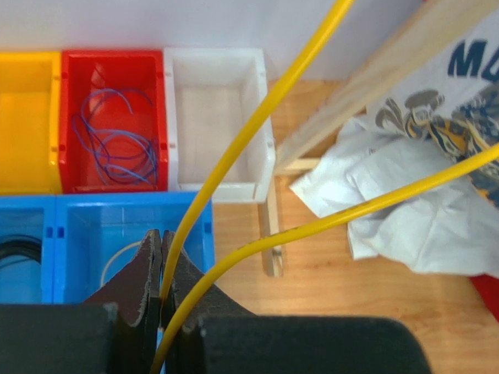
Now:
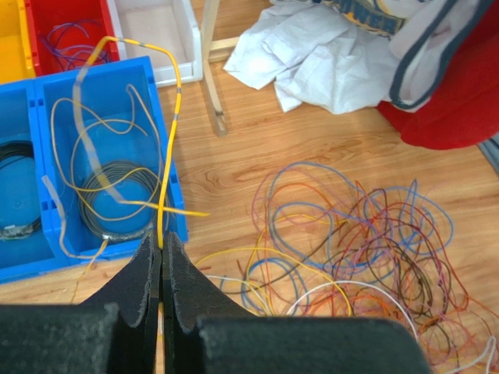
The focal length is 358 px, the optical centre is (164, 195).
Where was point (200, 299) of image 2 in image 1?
on the gripper
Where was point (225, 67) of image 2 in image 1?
[292, 187]
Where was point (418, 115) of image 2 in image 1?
out of view
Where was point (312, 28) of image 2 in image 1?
[413, 168]
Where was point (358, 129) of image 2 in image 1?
[440, 297]
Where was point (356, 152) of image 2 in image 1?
[433, 327]
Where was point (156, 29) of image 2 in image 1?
[216, 117]
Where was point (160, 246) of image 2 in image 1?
on the gripper
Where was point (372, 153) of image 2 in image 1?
[452, 332]
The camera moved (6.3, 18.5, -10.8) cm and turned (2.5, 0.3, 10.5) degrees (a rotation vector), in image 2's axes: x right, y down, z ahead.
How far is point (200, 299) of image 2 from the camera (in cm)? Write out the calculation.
In image 1: it moves with the camera, so can't triangulate
Depth ≈ 8.0 cm
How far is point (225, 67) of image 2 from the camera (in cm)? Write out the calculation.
In image 1: (292, 187)
Lens distortion: small
Without the rotation = (292, 187) rotated by (-2.5, -0.3, -10.5) degrees = (288, 180)
Shift in y = 180 - 67 = 113 px
Pixels from centre = 180 - 195 = -15 px
Depth = (focal length * move down - pixels from centre * move ahead) / shift = (358 * 18.5 - (-15) * (-10.8)) / 113 = (6623 - 162) / 113 = 6461 / 113 = 57.2 cm
